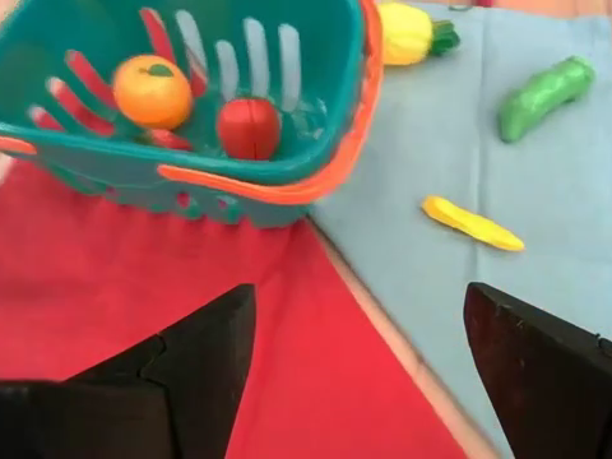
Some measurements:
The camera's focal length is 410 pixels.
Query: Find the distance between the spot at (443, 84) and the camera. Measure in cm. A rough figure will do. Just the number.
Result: 33
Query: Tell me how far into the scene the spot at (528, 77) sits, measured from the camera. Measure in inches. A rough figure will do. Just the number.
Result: 13
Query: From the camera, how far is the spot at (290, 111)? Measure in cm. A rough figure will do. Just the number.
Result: 33
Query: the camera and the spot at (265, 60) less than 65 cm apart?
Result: Yes.
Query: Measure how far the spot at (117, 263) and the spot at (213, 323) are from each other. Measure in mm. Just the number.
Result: 222
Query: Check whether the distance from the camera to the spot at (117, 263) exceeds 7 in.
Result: Yes.
